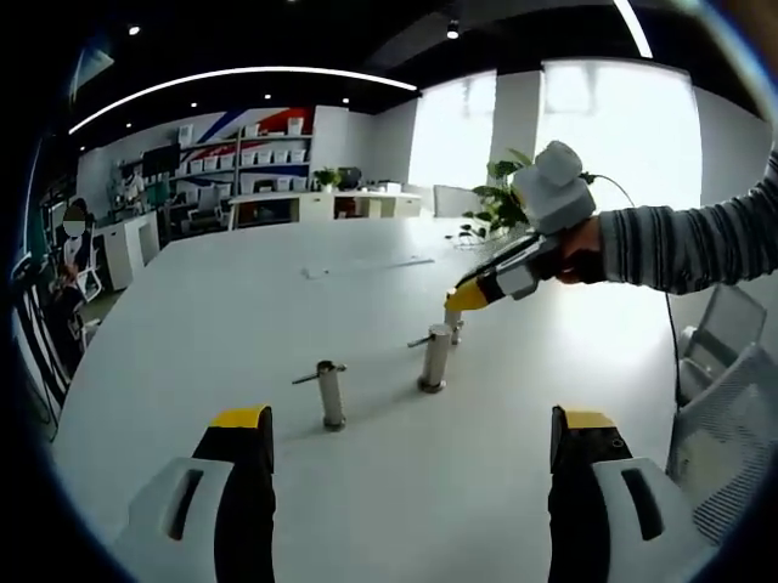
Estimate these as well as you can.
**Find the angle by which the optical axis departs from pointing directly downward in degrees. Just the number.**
65

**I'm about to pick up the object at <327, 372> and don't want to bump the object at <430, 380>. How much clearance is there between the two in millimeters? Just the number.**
81

